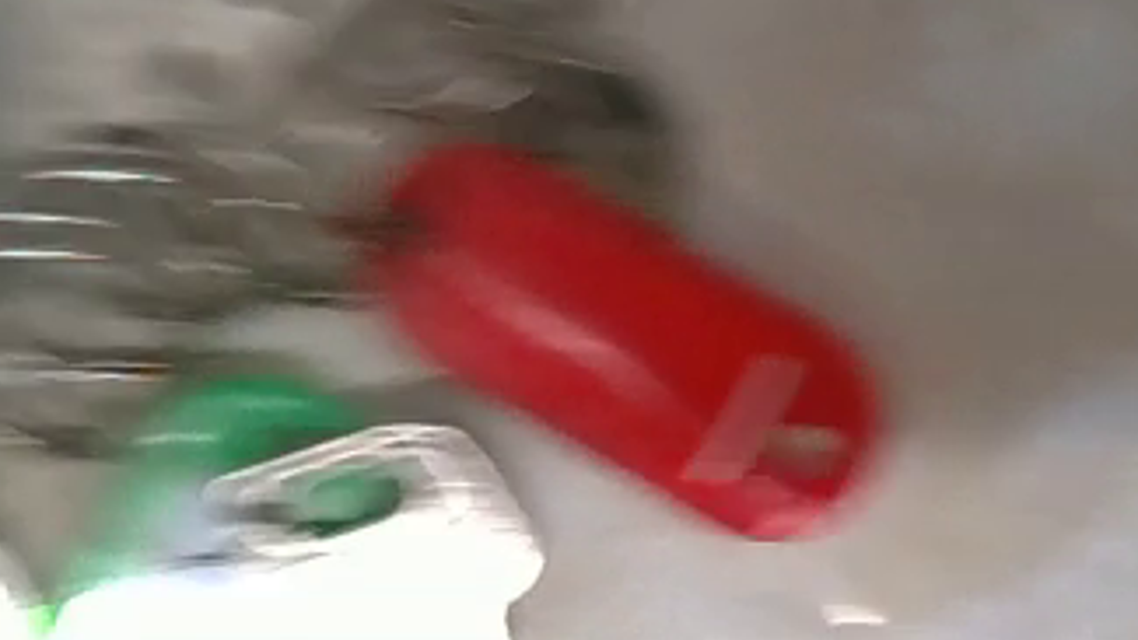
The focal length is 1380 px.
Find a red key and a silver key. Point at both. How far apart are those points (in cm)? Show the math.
Red key: at (547, 295), depth: about 11.5 cm
Silver key: at (407, 592), depth: about 13.1 cm
Gap in the image plane: about 3.1 cm
Depth gap = 13.1 - 11.5 = 1.6 cm
Straight-line distance = sqrt(gap in the image plane^2 + depth gap^2) = sqrt(3.1^2 + 1.6^2) = 3.5 cm
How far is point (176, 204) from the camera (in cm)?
12.2
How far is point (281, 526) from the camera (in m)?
0.130
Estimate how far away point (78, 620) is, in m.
0.136
